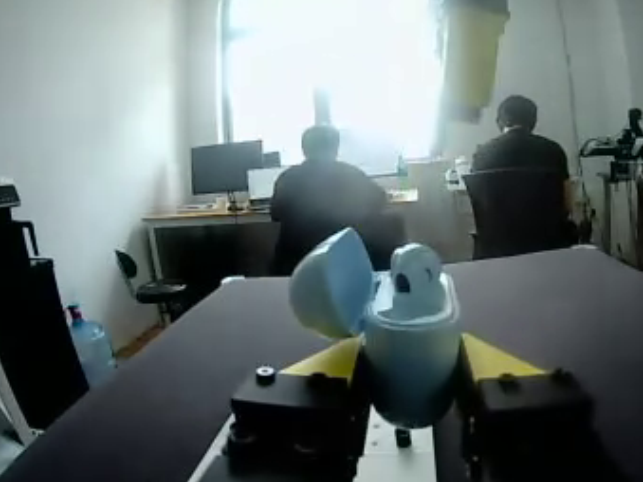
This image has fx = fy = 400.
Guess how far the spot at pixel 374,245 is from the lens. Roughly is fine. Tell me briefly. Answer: In camera coordinates, the spot at pixel 374,245 has a depth of 181 centimetres.
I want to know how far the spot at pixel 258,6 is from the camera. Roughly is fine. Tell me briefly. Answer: Relative to the camera, the spot at pixel 258,6 sits at a depth of 264 centimetres.
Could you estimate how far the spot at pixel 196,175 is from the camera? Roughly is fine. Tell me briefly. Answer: In camera coordinates, the spot at pixel 196,175 has a depth of 266 centimetres.
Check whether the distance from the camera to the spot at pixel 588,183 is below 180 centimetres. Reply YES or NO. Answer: NO
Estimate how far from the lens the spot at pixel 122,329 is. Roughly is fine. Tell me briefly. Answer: The depth of the spot at pixel 122,329 is 211 centimetres.
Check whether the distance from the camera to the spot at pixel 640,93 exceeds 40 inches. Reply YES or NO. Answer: YES
